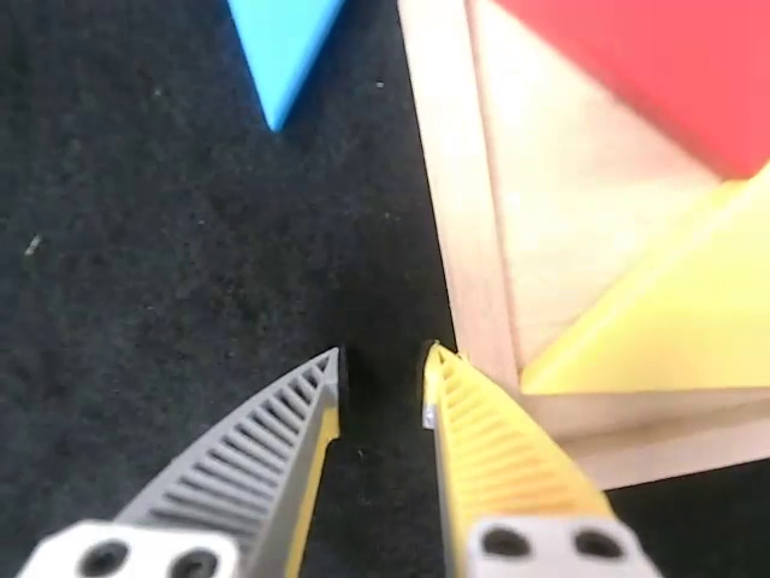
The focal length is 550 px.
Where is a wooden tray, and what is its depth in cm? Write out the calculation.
Pixel: (555, 186)
Endpoints: (443, 257), (688, 207)
Apparent size = √((688 − 443)² + (257 − 207)²) = 250 px
Actual size ≈ 5.1 cm
Depth = focal length × actual size ÷ apparent size = 550 × 5.1 ÷ 250 = 11.2 cm
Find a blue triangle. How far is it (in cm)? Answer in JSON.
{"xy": [282, 33], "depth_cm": 9.4}
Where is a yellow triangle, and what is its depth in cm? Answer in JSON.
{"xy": [682, 324], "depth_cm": 11.3}
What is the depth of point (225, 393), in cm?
11.9
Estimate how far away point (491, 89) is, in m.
0.10
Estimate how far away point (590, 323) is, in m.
0.12
